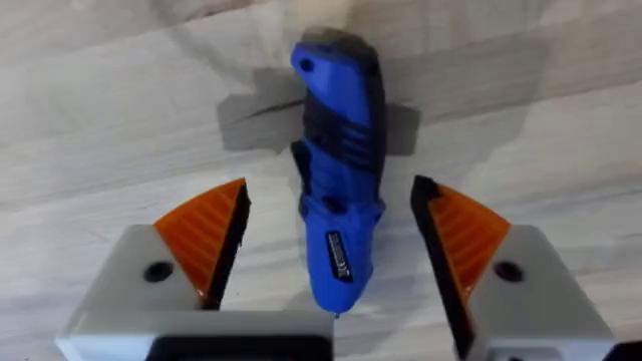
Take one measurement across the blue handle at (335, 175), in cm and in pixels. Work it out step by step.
True size ≈ 4.7 cm
Edges: (301, 175), (380, 175)
Size in the image = 380 - 301 = 79 px
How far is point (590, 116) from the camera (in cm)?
23.1
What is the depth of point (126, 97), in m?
0.219
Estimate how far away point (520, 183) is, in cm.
26.1
